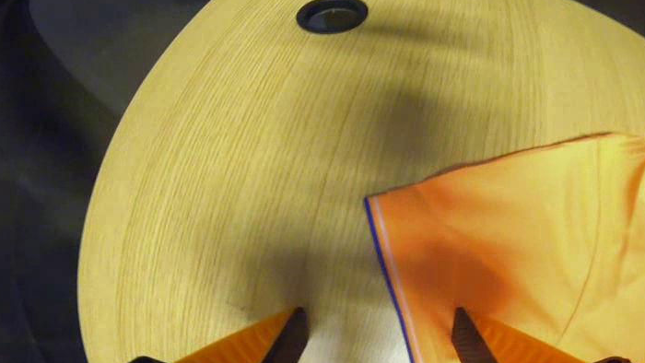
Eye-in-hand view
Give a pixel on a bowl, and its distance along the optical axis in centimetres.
not in view
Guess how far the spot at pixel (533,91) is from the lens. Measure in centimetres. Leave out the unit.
15.6
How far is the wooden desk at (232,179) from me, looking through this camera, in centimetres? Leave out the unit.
18.7
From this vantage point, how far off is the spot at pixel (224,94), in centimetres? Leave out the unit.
21.1
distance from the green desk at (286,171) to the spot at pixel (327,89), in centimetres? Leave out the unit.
not in the image
